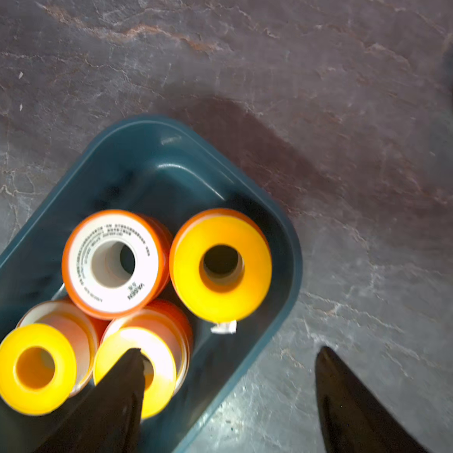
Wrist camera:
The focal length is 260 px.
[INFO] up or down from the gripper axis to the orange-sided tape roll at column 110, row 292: down
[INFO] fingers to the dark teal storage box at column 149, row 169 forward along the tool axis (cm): 16.0
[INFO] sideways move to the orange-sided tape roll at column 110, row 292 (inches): 3.2 left
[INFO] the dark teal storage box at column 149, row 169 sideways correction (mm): 69 left
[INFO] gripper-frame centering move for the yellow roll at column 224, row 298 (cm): 0.2 left, 2.2 down
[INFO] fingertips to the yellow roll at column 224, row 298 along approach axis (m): 0.055
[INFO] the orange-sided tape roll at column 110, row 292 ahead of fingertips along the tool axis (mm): 76
